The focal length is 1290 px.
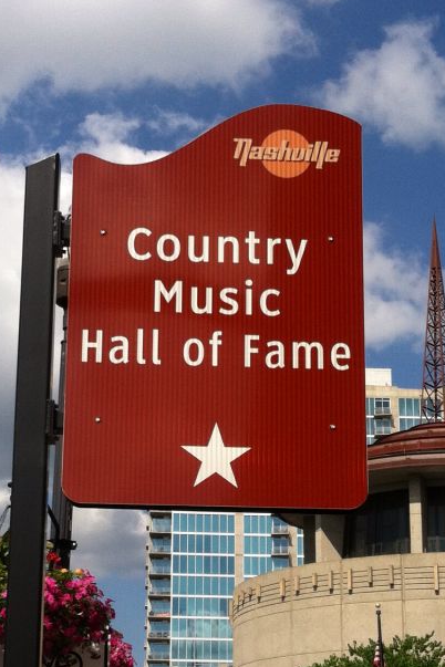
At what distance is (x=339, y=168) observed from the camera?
7251 mm

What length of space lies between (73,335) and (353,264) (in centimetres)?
160

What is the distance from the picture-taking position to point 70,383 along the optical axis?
6754 mm

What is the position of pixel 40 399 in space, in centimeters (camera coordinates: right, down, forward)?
(-89, 32, 631)

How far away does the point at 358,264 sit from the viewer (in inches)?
283

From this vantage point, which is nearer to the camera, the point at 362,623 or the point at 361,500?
the point at 361,500

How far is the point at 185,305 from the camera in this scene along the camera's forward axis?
6.89m

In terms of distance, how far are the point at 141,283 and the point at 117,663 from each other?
4.86 m

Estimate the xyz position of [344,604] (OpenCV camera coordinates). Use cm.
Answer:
(633, 1403, 6690)

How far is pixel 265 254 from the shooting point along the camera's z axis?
7.04 m

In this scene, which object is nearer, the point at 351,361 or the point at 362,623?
the point at 351,361

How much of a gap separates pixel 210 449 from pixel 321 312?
0.98 m

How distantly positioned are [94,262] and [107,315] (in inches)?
11.6

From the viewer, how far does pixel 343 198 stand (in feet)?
23.7

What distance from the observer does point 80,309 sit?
6.86 metres

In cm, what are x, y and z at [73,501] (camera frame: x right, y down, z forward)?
(-76, 86, 663)

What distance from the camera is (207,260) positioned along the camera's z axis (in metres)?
6.97

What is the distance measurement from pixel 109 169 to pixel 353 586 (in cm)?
6180

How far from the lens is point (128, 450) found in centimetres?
669

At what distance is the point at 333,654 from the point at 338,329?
189 ft

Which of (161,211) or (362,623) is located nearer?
(161,211)
